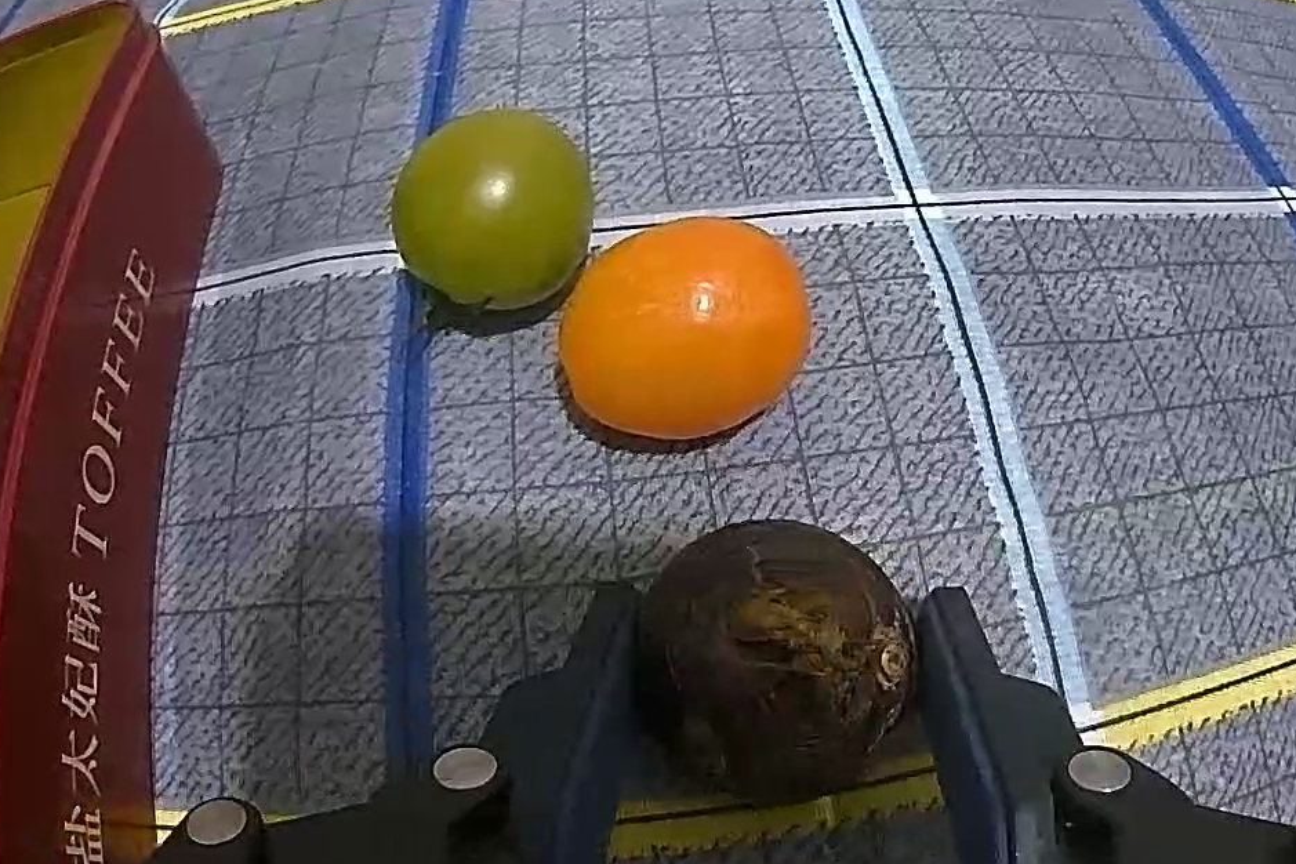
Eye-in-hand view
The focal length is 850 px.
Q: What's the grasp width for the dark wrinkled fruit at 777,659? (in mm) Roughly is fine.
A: 36 millimeters
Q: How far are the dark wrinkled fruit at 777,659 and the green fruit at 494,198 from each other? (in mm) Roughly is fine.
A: 83 millimeters
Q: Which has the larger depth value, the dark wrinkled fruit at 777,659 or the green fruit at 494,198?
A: the green fruit
